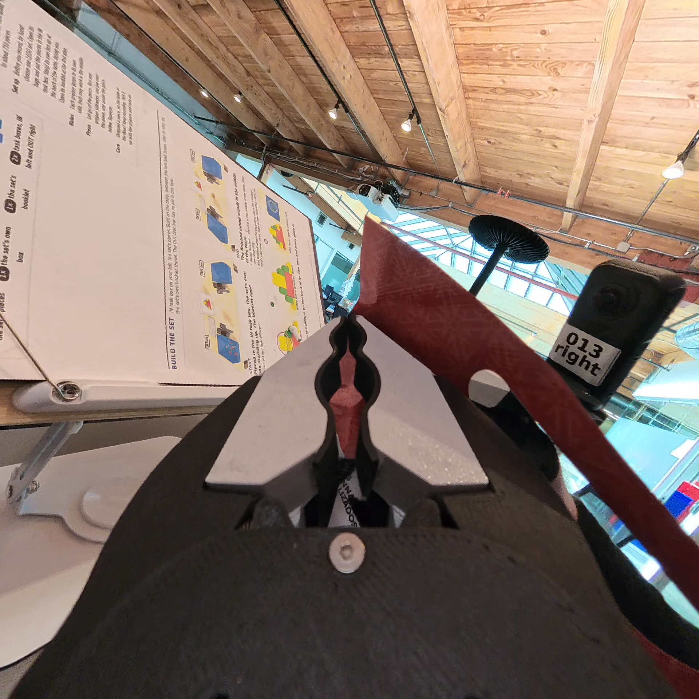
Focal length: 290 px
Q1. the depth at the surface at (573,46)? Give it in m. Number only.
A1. 2.009

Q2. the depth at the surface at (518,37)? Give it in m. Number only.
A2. 2.129

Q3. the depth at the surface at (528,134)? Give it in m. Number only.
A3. 2.886

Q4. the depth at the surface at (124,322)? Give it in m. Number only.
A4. 0.208

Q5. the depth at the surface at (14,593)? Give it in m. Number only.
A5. 0.207

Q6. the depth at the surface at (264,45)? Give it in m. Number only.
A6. 3.577

